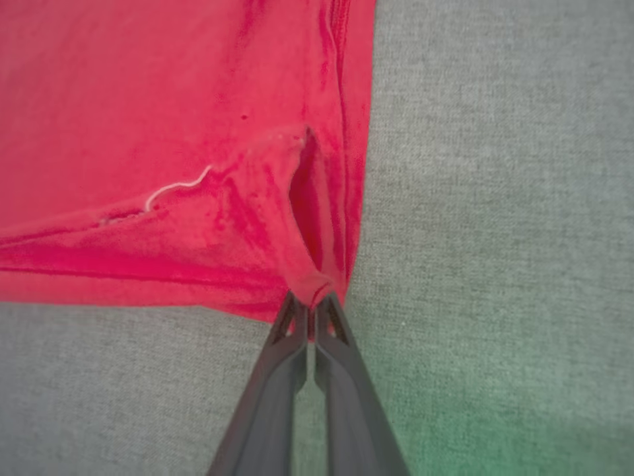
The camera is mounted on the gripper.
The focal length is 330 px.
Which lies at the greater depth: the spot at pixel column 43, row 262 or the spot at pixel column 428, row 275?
The spot at pixel column 43, row 262.
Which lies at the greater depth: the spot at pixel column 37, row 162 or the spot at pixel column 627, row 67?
The spot at pixel column 37, row 162.
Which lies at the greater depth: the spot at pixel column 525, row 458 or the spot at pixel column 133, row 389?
The spot at pixel column 133, row 389.
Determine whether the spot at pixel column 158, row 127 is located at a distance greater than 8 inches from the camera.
No.
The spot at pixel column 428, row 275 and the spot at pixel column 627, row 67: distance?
4 inches.
